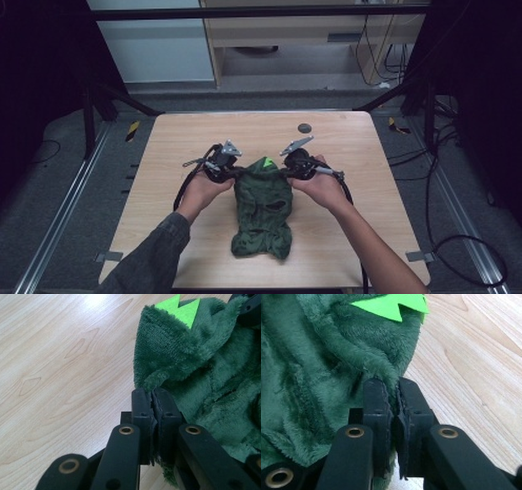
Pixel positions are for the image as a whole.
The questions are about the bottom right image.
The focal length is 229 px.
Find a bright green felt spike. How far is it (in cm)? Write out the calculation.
Pixel: (391, 304)
Edge pixels: (351, 303), (427, 306)
Apparent size = sqrt((427 - 351)**2 + (306 - 303)**2) = 76 px
Physical size ~ 3.2 cm
Depth = focal length * physical size / apparent size = 229 * 3.2 / 76 = 9.6 cm
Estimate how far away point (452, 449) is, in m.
0.063
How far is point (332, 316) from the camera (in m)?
0.095
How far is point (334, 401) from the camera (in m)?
0.111
